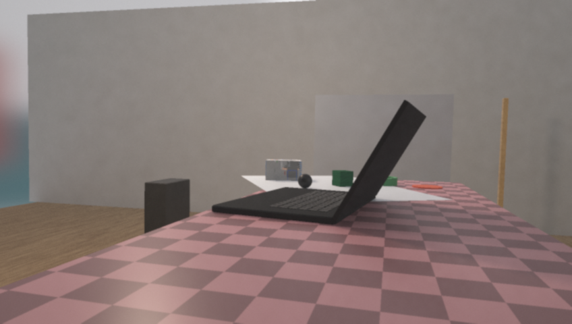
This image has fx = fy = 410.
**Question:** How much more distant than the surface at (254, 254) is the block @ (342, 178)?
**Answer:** The block @ (342, 178) is farther by 0.714 meters.

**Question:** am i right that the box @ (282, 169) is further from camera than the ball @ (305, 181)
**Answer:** yes

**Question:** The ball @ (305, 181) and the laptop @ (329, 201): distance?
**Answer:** Best guess: 0.307 meters.

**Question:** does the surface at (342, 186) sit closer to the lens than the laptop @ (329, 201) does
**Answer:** no

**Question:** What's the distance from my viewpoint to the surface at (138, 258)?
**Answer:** Roughly 0.453 meters.

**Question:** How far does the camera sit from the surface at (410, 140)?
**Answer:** The surface at (410, 140) sits about 0.911 meters away.

